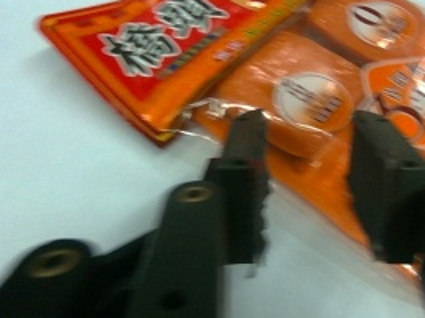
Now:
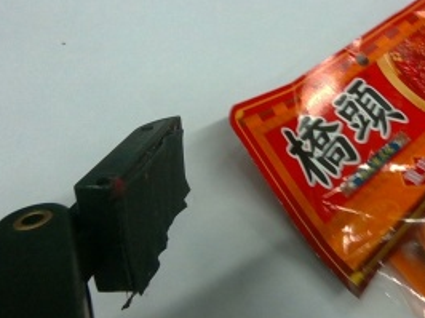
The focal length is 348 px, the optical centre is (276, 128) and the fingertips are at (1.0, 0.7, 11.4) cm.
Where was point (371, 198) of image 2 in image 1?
[184, 78]
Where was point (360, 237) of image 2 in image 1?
[171, 106]
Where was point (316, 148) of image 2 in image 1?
[138, 47]
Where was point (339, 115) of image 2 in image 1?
[162, 20]
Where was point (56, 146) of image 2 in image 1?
out of view
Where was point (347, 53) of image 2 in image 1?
out of view
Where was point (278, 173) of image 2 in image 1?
[94, 67]
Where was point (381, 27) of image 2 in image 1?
out of view
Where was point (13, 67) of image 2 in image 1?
out of view
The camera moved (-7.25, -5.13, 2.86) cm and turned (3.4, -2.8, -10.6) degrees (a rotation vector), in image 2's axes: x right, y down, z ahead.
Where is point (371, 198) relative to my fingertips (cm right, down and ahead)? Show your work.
Match in image 1: (184, 78)
Lens distortion: small
With the camera's turn undone = (184, 78) rotated by (-3.4, 2.8, 10.6) degrees = (211, 85)
Parallax in x = 211 - 371 = -160 px
Pixels from centre = 211 - 276 = -65 px
Depth = (focal length * move right - pixels from centre * move ahead) / parallax = (348 * (-7.25) - (-65) * 2.86) / (-160) = (-2523 - (-185.9)) / (-160) = -2337.1 / (-160) = 14.6 cm
Right of the camera = (x - centre x) * depth / focal length = (371 - 276) * 14.6 / 348 = 4.0 cm
Down from the camera = (y - centre y) * depth / focal length = (198 - 128) * 14.6 / 348 = 2.9 cm
Offset = (right, down, depth) - fingertips = (4.0, 2.9, 14.6) - (1.0, 0.7, 11.4) = (3.0, 2.2, 3.2) cm
If I closed now, would that point be between the fingertips? no
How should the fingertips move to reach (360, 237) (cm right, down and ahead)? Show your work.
Match in image 1: (171, 106)
Lens distortion: small
With the camera's turn undone = (171, 106) rotated by (-3.4, 2.8, 10.6) degrees = (193, 110)
Parallax in x = 193 - 360 = -167 px
Pixels from centre = 193 - 276 = -83 px
Depth = (focal length * move right - pixels from centre * move ahead) / parallax = (348 * (-7.25) - (-83) * 2.86) / (-167) = (-2523 - (-237.38)) / (-167) = -2285.62 / (-167) = 13.7 cm
Right of the camera = (x - centre x) * depth / focal length = (360 - 276) * 13.7 / 348 = 3.3 cm
Down from the camera = (y - centre y) * depth / focal length = (237 - 128) * 13.7 / 348 = 4.3 cm
Offset = (right, down, depth) - fingertips = (3.3, 4.3, 13.7) - (1.0, 0.7, 11.4) = (2.3, 3.6, 2.3) cm
If I closed now, would that point be between the fingertips? no
